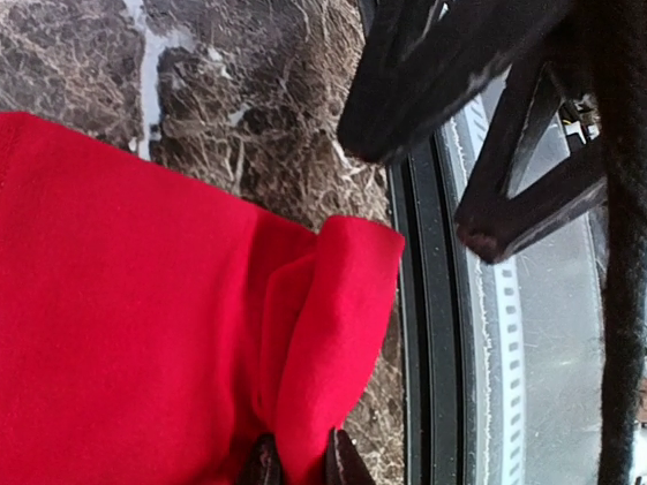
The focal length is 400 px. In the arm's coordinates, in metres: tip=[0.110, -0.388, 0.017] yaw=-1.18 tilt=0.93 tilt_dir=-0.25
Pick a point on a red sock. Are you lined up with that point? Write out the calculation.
Red sock: pixel (135, 321)
Where the gripper would land if it went straight down: (290, 440)
Offset right in the image ≈ -0.042 m
Offset up in the image ≈ 0.029 m
Image right, in the arm's axes = (cos(yaw), sin(yaw)) = (cos(-1.18), sin(-1.18)) = (0.381, -0.925)
Image up, in the arm's axes = (-sin(yaw), cos(yaw)) = (0.925, 0.381)
Move = offset right * image right + offset up * image up = -0.042 * (0.381, -0.925) + 0.029 * (0.925, 0.381) = (0.011, 0.050) m
New position = tip + move = (0.110, -0.388) + (0.011, 0.050) = (0.121, -0.338) m
Distance to move = sqrt(0.011^2 + 0.050^2) = 0.051 m
Lined up (within 0.02 m)? 0.051 >= 0.02, so no
